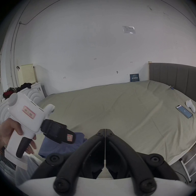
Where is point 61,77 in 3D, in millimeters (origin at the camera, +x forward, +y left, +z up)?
(1280, 721, 389)

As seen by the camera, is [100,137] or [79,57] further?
[79,57]

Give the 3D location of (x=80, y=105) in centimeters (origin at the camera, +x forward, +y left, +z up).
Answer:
(62.9, 15.9, -6.8)

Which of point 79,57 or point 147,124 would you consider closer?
point 147,124

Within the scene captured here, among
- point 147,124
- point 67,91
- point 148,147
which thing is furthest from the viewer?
point 67,91

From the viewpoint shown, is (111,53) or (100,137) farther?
(111,53)

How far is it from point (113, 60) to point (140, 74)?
54.9 cm

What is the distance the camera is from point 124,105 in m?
0.500

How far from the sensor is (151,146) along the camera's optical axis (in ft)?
0.617

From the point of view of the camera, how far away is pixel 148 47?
34.77 inches

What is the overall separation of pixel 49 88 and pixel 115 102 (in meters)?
1.505

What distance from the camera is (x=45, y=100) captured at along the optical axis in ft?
3.302

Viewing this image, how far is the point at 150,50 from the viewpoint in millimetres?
904

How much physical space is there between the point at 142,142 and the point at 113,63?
116.5 cm

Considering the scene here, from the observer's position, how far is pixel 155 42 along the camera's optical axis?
2.647ft

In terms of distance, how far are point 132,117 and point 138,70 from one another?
3.522 feet

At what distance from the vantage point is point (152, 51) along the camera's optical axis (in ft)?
2.964

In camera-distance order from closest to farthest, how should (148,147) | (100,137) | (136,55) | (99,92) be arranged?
(100,137) < (148,147) < (99,92) < (136,55)

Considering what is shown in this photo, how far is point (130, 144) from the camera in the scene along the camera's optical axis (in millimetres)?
232

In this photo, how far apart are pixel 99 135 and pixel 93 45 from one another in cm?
131.5

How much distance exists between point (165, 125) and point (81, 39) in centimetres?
151.5

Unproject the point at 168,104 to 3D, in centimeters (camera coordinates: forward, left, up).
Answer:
(35.1, -50.9, -4.8)

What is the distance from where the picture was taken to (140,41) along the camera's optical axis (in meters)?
0.870
